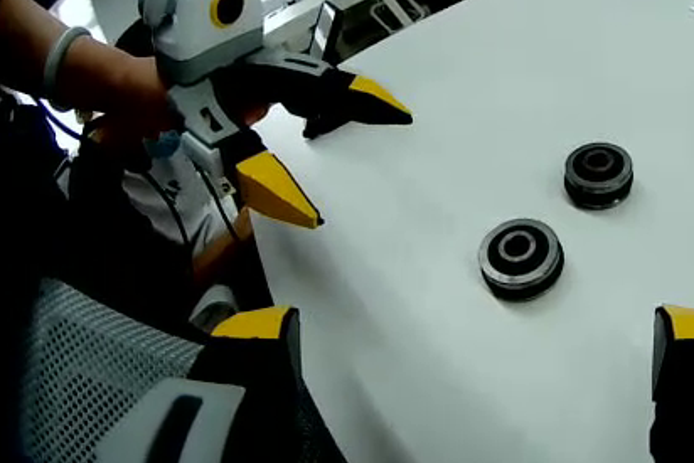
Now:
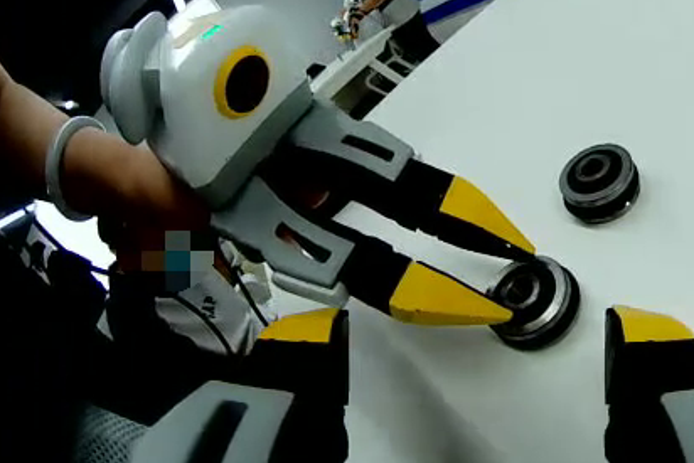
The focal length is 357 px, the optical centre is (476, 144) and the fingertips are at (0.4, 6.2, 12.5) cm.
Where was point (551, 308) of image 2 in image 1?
[541, 268]
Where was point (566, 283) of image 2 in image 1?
[557, 250]
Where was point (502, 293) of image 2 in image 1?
[499, 245]
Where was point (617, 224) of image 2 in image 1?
[606, 213]
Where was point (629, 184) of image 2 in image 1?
[625, 183]
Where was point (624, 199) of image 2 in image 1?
[617, 194]
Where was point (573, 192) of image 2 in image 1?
[576, 176]
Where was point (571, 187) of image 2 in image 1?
[576, 171]
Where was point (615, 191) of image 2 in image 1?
[613, 186]
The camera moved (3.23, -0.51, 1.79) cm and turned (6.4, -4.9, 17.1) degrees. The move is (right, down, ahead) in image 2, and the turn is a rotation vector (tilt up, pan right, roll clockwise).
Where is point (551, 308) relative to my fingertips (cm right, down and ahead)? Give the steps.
Same point in image 1: (541, 268)
Lens distortion: large, but it mostly cancels out here
Without the rotation = (541, 268) rotated by (-6.4, 4.9, -17.1) degrees = (619, 286)
Shift in x = 619 - 551 = 68 px
Pixels from centre = 619 - 476 = 143 px
Depth = (focal length * move right - pixels from centre * move ahead) / shift = (357 * 3.23 - 143 * 1.79) / 68 = (1153.11 - 255.97) / 68 = 897.14 / 68 = 13.2 cm
Right of the camera ≈ 3.0 cm
Down from the camera ≈ 6.7 cm
Offset = (right, down, depth) - fingertips = (3.0, 6.7, 13.2) - (0.4, 6.2, 12.5) = (2.6, 0.5, 0.7) cm
Would closing now pinch that exact spot? maybe
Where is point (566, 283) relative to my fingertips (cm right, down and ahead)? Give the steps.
Same point in image 1: (557, 250)
Lens distortion: small
Without the rotation = (557, 250) rotated by (-6.4, 4.9, -17.1) degrees = (629, 262)
Shift in x = 629 - 566 = 63 px
Pixels from centre = 629 - 476 = 153 px
Depth = (focal length * move right - pixels from centre * move ahead) / shift = (357 * 3.23 - 153 * 1.79) / 63 = (1153.11 - 273.87) / 63 = 879.24 / 63 = 14.0 cm
Right of the camera ≈ 3.8 cm
Down from the camera ≈ 5.9 cm
Offset = (right, down, depth) - fingertips = (3.8, 5.9, 14.0) - (0.4, 6.2, 12.5) = (3.4, -0.3, 1.5) cm
Would closing now pinch that exact spot? maybe
